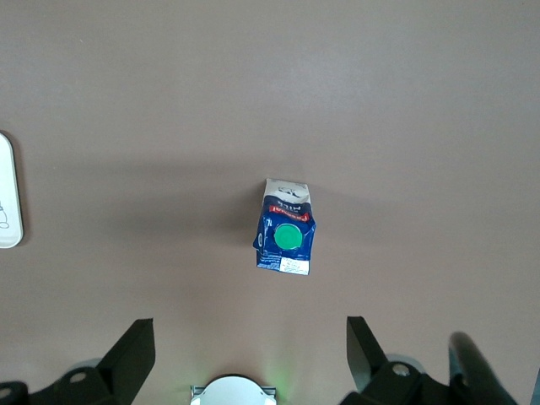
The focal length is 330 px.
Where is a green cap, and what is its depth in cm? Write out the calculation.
Pixel: (288, 236)
Opposite edges: (274, 236), (302, 236)
Size in the image = 302 - 274 = 28 px
True size: about 3.5 cm
Depth = focal length * true size / size in the image = 330 * 3.5 / 28 = 41.2 cm
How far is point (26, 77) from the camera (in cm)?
54.0
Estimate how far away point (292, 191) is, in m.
0.532
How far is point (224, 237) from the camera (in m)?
0.620
